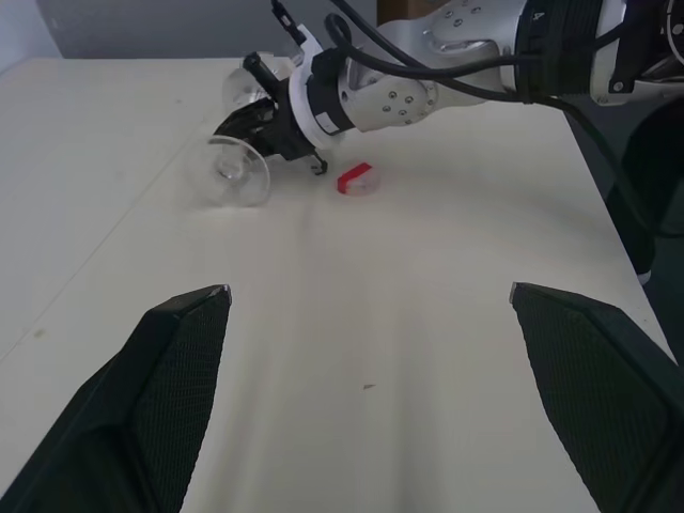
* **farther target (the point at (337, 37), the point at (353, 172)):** the point at (353, 172)
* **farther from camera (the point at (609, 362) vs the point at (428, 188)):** the point at (428, 188)
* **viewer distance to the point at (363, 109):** 30 centimetres
